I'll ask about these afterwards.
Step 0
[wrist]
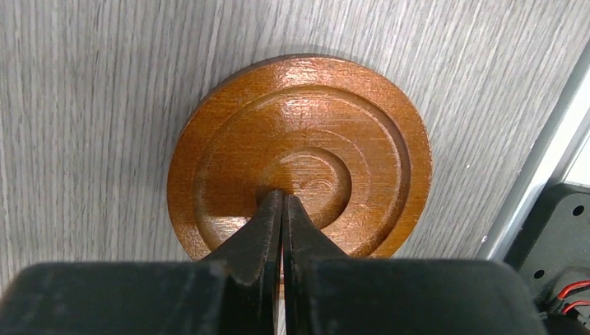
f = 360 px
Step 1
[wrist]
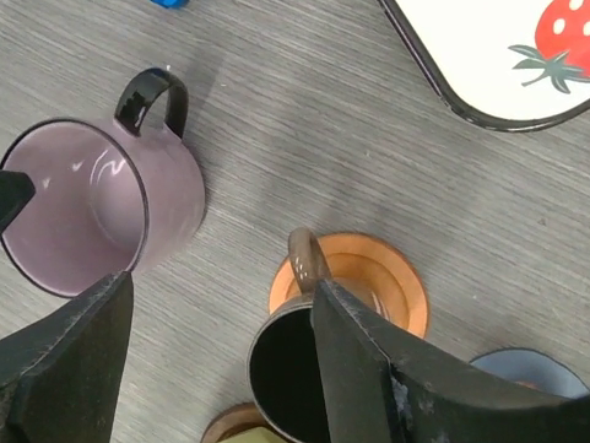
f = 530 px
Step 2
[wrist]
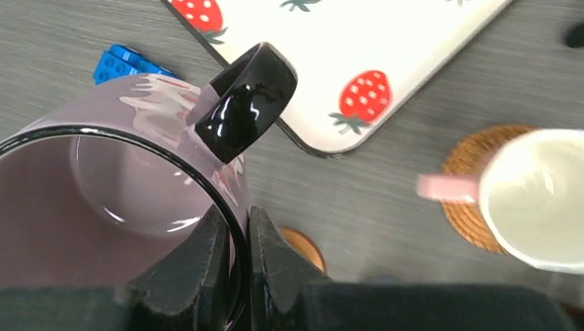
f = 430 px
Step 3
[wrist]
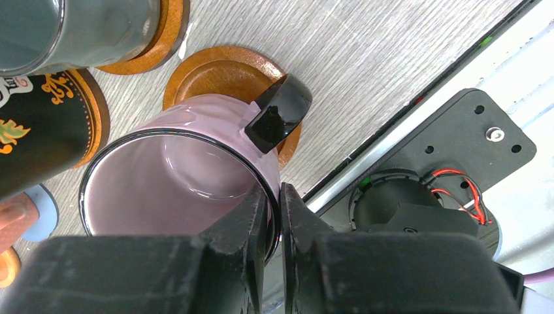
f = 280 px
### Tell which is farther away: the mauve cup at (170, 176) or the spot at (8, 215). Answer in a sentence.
Of the mauve cup at (170, 176) and the spot at (8, 215), the one farther from the camera is the spot at (8, 215).

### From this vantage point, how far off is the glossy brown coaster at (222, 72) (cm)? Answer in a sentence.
The z-distance from the camera to the glossy brown coaster at (222, 72) is 20.8 cm.

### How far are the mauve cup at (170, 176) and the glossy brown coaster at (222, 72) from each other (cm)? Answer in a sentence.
The segment joining the mauve cup at (170, 176) and the glossy brown coaster at (222, 72) has a length of 8.5 cm.

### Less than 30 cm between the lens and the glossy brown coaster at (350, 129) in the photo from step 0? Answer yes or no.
yes

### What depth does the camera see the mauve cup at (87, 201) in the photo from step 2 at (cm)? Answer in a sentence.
The mauve cup at (87, 201) in the photo from step 2 appears at a camera distance of 17.1 cm.

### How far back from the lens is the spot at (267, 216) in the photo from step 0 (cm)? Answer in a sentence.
The spot at (267, 216) in the photo from step 0 is at a depth of 11.6 cm.

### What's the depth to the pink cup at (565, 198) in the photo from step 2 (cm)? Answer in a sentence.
The z-distance from the camera to the pink cup at (565, 198) in the photo from step 2 is 26.4 cm.

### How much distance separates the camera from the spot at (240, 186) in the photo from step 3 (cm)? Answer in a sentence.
The spot at (240, 186) in the photo from step 3 has a depth from the camera of 18.4 cm.

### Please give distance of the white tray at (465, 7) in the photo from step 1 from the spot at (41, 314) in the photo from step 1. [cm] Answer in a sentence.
As the crow flies, the white tray at (465, 7) in the photo from step 1 to the spot at (41, 314) in the photo from step 1 is 32.7 cm.

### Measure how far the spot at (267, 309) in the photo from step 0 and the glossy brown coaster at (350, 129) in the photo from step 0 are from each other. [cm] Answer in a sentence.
The distance from the spot at (267, 309) in the photo from step 0 to the glossy brown coaster at (350, 129) in the photo from step 0 is 8.5 cm.

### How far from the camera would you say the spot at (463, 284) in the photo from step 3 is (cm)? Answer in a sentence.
Measured from the camera, the spot at (463, 284) in the photo from step 3 is 3.1 cm away.

